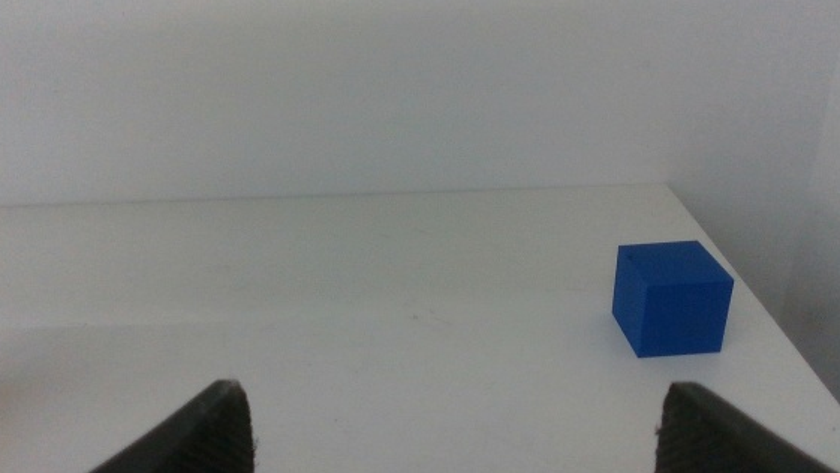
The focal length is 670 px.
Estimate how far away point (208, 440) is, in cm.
9.9
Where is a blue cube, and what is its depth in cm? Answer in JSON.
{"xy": [673, 297], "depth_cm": 37.8}
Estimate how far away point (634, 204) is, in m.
0.601
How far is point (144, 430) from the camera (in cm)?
36.5
